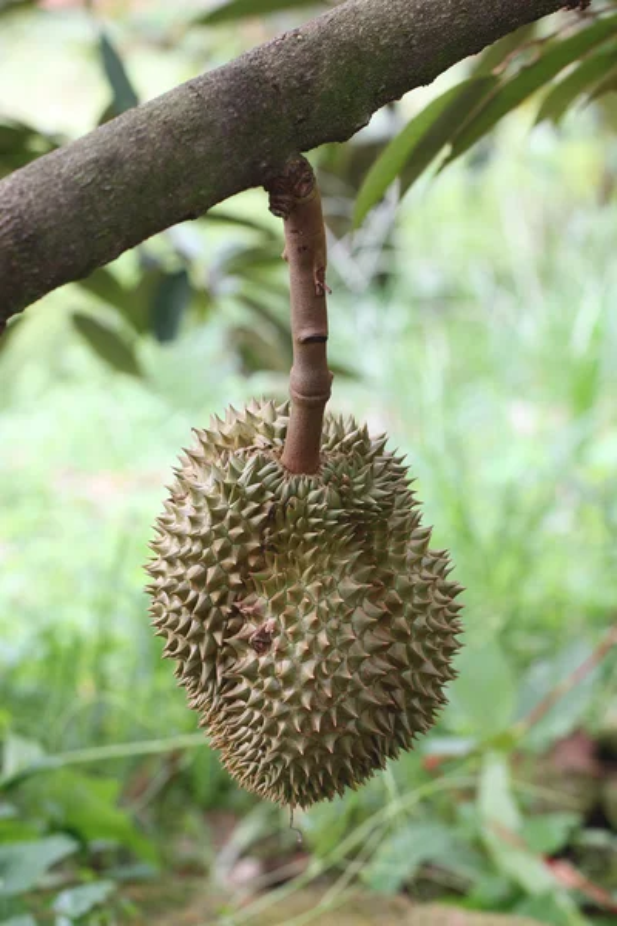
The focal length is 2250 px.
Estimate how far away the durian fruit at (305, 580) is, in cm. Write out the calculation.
Opposite edges: (287, 402), (287, 806)
Actual size ≈ 20.5 cm
Apparent size = 806 - 402 = 404 px
Distance = focal length * actual size / apparent size = 2250 * 20.5 / 404 = 114.2 cm
